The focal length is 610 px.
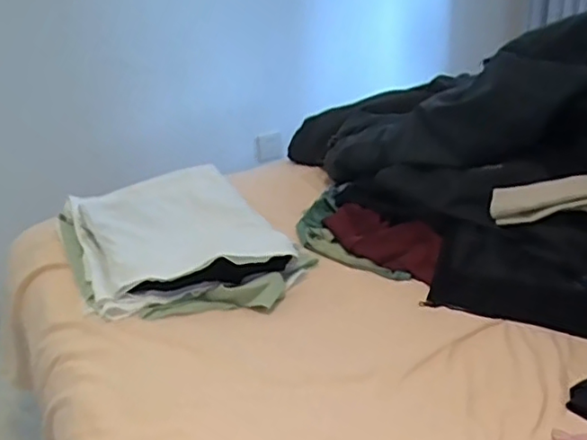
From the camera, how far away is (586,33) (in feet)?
2.940

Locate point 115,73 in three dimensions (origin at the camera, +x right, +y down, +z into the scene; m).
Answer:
(-0.647, -0.534, 2.204)

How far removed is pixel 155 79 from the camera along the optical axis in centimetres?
224.5

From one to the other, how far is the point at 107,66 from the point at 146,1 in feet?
0.922

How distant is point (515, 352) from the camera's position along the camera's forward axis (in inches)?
31.10

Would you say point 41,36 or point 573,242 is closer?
point 573,242

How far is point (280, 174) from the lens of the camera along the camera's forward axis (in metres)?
1.271

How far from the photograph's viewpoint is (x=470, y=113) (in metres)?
0.955

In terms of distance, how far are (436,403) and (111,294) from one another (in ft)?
1.626

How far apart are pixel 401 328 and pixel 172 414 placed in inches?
13.09

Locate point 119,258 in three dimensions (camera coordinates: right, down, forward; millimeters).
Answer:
(-278, 61, 968)

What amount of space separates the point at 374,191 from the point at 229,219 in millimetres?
254

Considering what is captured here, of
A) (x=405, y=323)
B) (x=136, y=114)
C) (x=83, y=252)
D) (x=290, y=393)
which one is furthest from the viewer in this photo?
(x=136, y=114)

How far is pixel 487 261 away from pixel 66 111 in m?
1.796

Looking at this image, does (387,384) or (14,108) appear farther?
(14,108)

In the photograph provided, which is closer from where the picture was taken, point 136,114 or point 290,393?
point 290,393

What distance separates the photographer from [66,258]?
1.071 meters

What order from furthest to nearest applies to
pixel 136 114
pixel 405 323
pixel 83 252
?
1. pixel 136 114
2. pixel 83 252
3. pixel 405 323

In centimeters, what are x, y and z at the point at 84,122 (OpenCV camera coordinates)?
(-78.0, -36.3, 226.0)

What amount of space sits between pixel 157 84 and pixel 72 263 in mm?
1367

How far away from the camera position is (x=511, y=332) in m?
0.839

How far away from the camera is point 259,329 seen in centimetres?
86.5

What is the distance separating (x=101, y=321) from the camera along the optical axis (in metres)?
0.895
